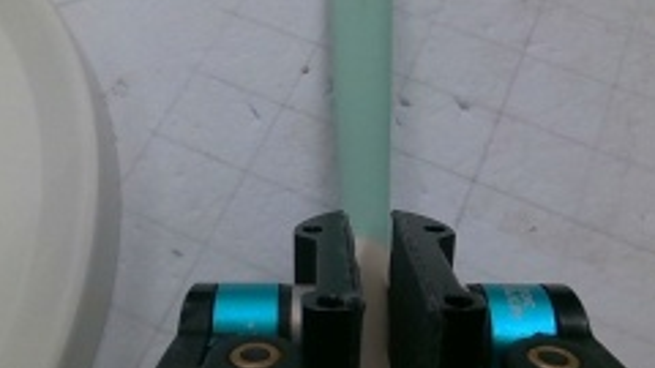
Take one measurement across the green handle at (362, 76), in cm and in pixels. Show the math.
Real size: about 1.3 cm
Edge pixels: (334, 76), (391, 76)
Size in the image = 391 - 334 = 57 px
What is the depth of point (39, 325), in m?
0.109
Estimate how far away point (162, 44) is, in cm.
14.7
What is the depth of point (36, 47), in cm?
13.4
